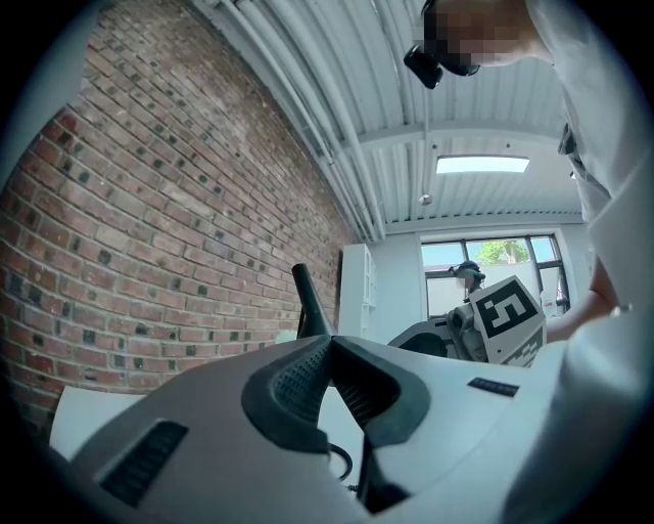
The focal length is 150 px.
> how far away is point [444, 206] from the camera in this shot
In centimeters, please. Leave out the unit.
226.8
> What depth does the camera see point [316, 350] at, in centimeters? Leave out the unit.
8.9
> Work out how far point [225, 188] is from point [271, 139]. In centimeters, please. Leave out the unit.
54.0
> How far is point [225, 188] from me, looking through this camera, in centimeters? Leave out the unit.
58.1
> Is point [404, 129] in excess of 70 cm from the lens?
Yep
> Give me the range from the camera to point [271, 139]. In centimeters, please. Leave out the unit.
82.8
